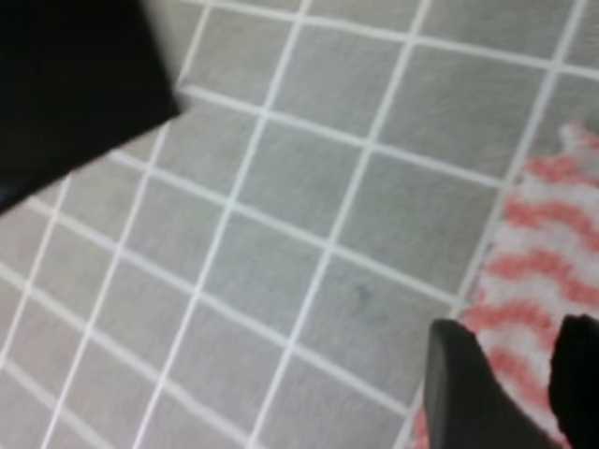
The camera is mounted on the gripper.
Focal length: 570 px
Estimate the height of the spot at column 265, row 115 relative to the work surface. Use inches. 0.0 inches.
